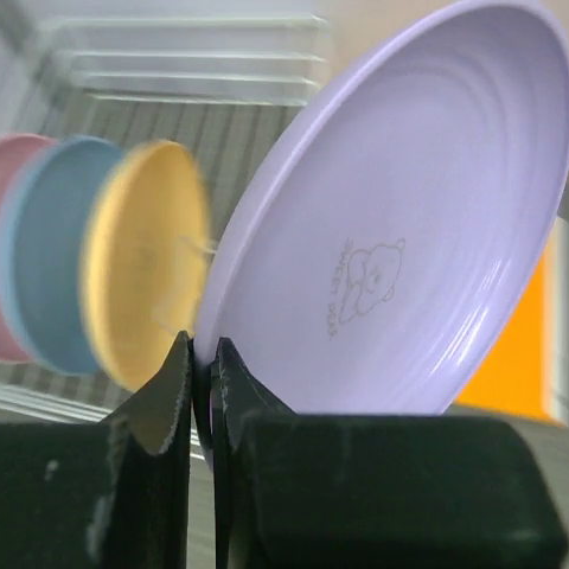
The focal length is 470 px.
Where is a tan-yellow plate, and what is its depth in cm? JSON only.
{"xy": [142, 269], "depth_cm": 37.7}
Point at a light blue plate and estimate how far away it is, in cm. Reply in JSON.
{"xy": [45, 210], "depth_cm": 36.7}
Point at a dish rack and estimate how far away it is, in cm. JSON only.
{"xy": [127, 82], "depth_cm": 57.2}
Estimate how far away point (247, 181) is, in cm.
50.8
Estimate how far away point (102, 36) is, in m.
0.523
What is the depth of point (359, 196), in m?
0.164
